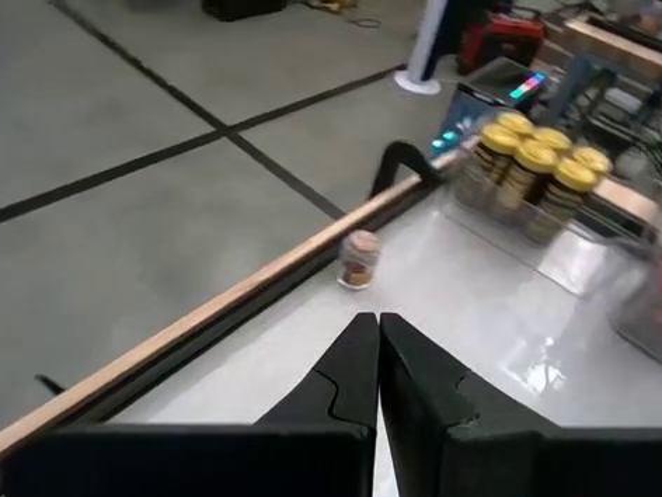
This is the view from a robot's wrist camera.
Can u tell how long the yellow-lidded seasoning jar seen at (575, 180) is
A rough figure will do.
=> 0.11 m or so.
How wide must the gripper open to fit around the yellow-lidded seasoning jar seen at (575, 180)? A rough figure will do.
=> Something like 0.04 m.
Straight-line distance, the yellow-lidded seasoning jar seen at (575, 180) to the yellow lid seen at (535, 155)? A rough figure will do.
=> ~0.06 m
